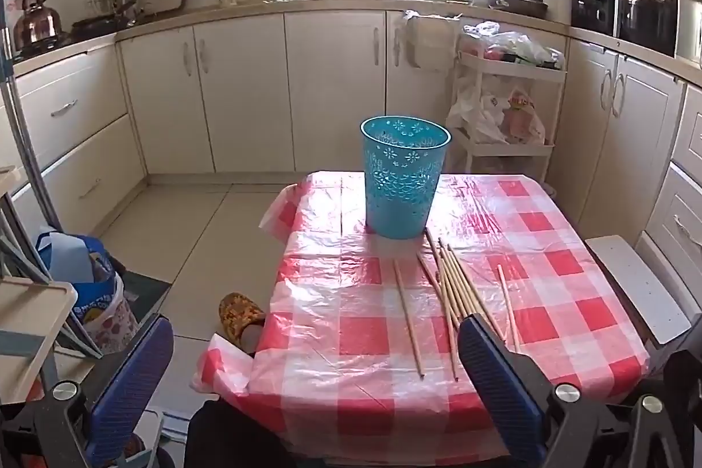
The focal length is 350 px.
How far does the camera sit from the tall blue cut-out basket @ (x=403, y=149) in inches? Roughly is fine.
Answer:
About 17 inches.
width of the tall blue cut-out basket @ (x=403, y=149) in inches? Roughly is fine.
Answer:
About 4 inches.
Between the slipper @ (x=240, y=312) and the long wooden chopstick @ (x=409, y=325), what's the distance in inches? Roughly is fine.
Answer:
About 21 inches.
